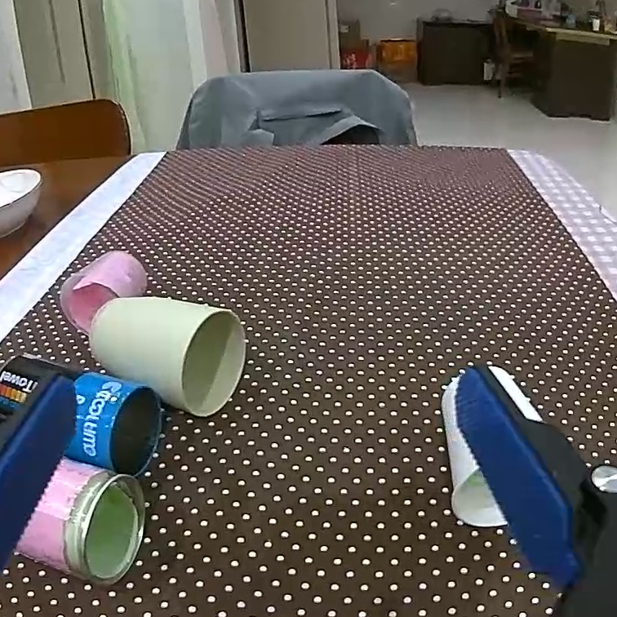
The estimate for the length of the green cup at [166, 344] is 121 mm.
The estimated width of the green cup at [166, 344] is 64 mm.
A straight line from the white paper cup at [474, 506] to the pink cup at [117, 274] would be 344 mm long.
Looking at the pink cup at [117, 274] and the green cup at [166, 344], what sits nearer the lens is the green cup.
